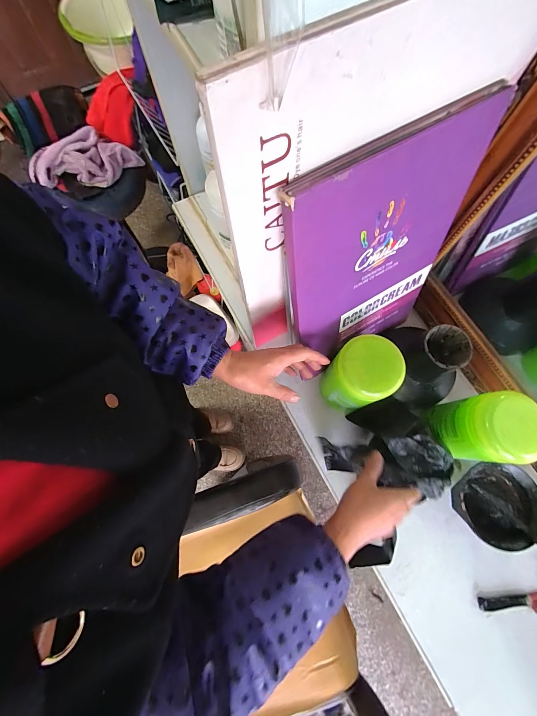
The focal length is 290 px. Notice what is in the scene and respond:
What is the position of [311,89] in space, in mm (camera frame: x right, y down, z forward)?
(28, -175, 189)

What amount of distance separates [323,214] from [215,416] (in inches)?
41.84

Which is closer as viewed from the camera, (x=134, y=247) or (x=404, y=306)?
(x=134, y=247)

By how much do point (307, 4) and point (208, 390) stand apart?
1.207 metres

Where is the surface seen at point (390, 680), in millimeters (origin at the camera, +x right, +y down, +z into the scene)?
(423, 1118, 1004)

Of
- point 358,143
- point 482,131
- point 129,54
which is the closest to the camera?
point 358,143

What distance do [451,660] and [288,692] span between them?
0.421 metres

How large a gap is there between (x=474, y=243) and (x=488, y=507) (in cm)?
43.9

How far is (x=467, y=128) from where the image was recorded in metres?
0.274

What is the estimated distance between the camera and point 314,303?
0.369 meters

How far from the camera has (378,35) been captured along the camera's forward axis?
18.2 centimetres

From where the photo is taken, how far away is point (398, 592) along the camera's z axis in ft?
1.498

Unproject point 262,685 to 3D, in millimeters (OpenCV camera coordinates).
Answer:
(-5, 292, 258)

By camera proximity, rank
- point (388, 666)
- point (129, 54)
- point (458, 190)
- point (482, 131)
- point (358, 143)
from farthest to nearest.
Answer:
1. point (388, 666)
2. point (129, 54)
3. point (458, 190)
4. point (482, 131)
5. point (358, 143)

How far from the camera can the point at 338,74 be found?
191 millimetres

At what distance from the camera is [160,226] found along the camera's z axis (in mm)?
1556

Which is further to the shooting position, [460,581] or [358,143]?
[460,581]

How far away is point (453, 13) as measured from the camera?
0.195 m

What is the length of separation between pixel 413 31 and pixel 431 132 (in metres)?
0.083

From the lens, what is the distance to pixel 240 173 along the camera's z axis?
0.218 m

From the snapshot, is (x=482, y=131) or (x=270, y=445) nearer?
(x=482, y=131)

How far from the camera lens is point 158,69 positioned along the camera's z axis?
45.1 cm

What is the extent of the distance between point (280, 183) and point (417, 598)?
0.608 metres
